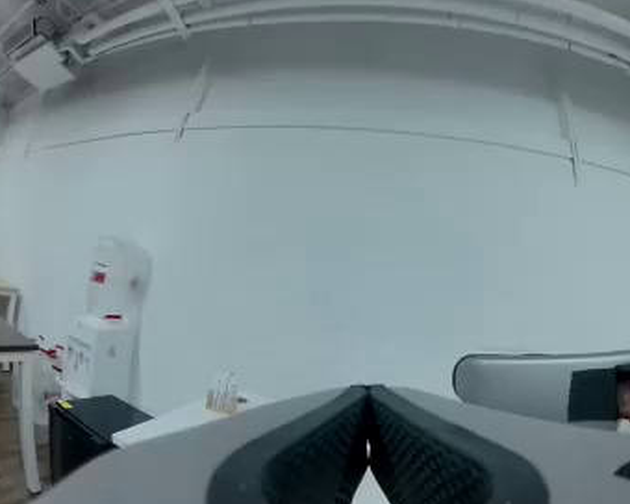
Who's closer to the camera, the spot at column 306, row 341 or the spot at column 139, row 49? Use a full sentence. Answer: Looking at the spot at column 306, row 341 and the spot at column 139, row 49, the camera sits closer to the spot at column 306, row 341.
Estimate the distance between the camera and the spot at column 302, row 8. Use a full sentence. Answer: The picture puts the spot at column 302, row 8 at a depth of 4.4 feet.
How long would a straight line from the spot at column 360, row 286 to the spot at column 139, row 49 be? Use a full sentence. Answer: A straight line from the spot at column 360, row 286 to the spot at column 139, row 49 would be 10.6 feet long.
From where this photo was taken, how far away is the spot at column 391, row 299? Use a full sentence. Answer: The camera sees the spot at column 391, row 299 at a depth of 4.1 feet.
